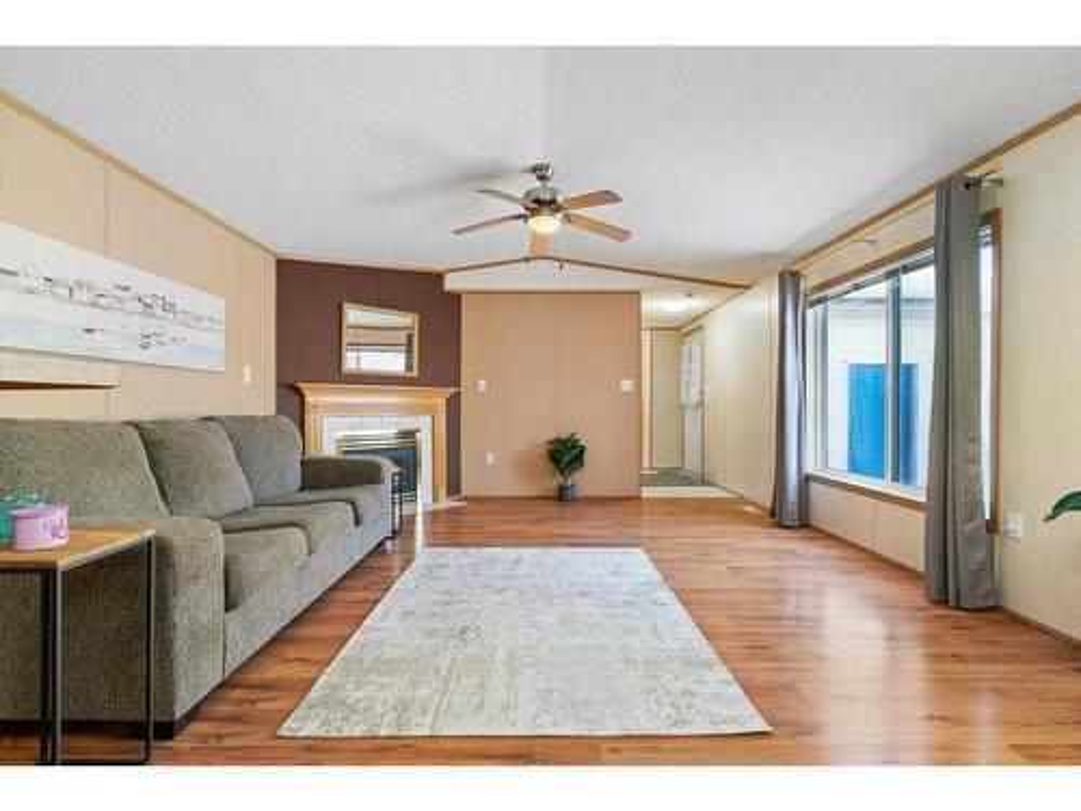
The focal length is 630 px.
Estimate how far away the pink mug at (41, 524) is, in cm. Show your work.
Edges: (12, 526), (69, 526)
Real span ≈ 13.1 cm
Span in the image = 69 - 12 = 57 px
Distance from the camera = focal length × real span / span in the image = 630 × 13.1 / 57 = 144.8 cm
